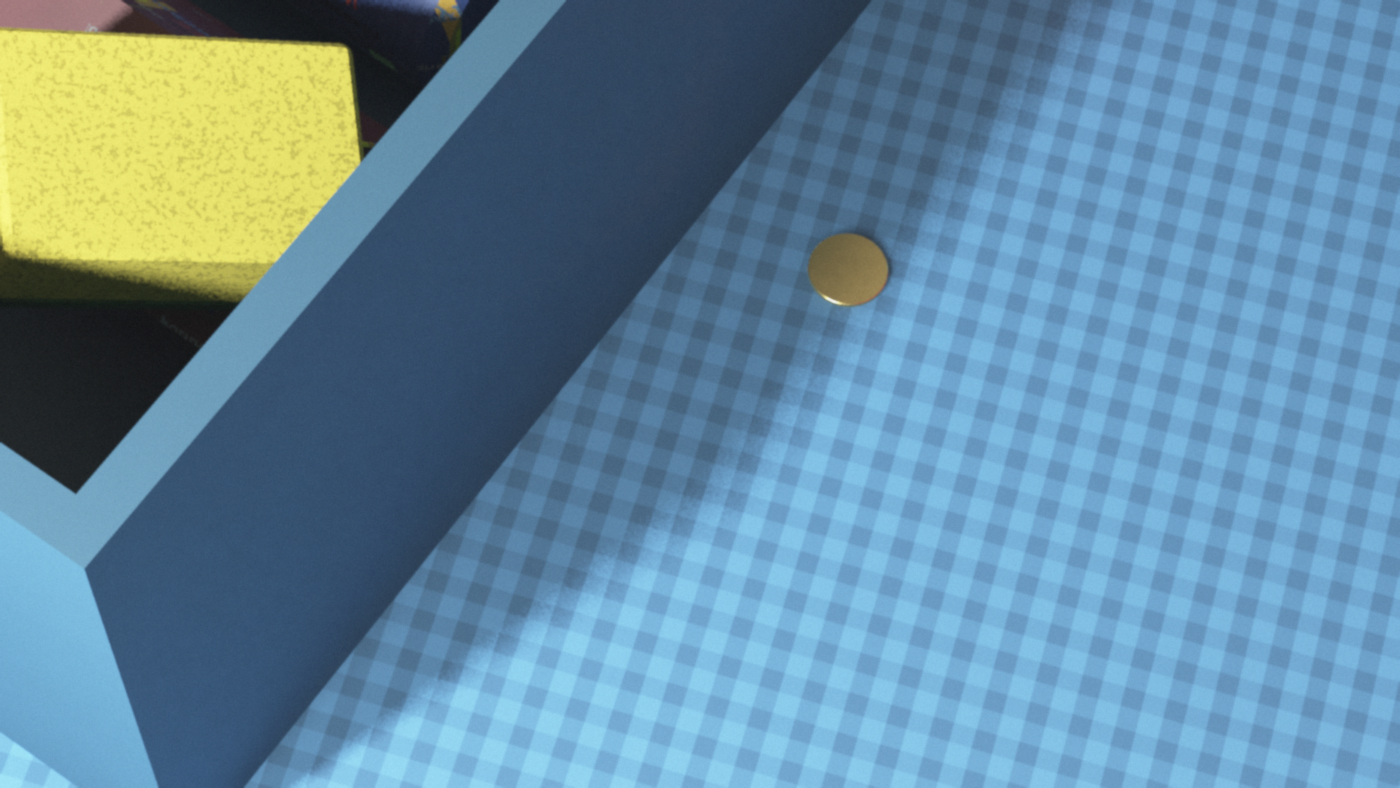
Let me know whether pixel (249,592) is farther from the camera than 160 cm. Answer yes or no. no
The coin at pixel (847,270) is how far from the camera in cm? 101.5 cm
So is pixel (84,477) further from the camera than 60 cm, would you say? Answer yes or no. yes
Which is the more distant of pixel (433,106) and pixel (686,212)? pixel (686,212)
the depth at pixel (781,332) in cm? 100.7 cm
